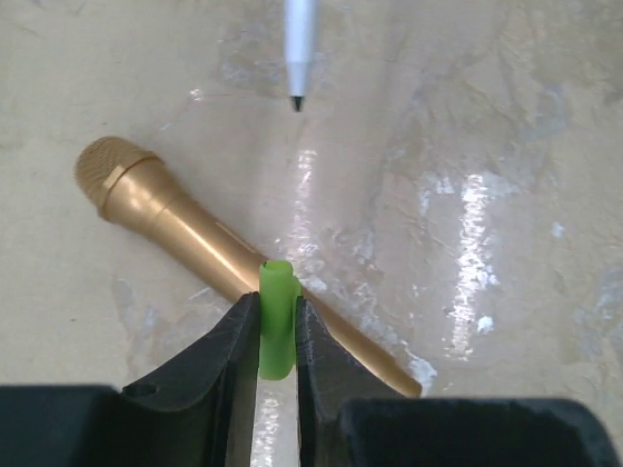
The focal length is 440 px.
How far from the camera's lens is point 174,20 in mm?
304

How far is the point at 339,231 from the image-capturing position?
26.7 cm

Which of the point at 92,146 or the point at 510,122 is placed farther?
the point at 510,122

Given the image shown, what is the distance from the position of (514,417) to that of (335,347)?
0.066m

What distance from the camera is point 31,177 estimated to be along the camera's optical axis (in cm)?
29.3

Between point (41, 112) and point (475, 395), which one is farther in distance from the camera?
point (41, 112)

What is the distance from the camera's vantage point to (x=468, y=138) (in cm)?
27.0

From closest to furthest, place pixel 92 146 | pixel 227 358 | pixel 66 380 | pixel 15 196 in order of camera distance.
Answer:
1. pixel 227 358
2. pixel 92 146
3. pixel 66 380
4. pixel 15 196

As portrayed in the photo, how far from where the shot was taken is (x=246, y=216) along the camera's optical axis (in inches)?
10.80

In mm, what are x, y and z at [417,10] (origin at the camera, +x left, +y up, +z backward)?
(-70, 148, -288)

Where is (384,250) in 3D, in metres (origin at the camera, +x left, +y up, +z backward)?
(-0.044, -0.010, -0.263)

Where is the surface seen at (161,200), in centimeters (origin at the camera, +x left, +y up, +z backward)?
(8.4, 1.8, -24.1)

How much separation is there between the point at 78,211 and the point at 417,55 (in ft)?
0.810

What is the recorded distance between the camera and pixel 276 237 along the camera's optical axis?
270mm

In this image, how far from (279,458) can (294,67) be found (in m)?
0.219

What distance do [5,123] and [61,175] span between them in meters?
0.062

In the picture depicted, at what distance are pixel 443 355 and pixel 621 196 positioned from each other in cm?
14.1

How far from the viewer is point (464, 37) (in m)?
0.282

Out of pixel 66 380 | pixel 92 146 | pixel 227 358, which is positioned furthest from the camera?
pixel 66 380

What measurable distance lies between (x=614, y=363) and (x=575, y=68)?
17.8cm

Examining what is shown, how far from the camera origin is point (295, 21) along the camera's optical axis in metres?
0.112

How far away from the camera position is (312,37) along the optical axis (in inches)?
4.52
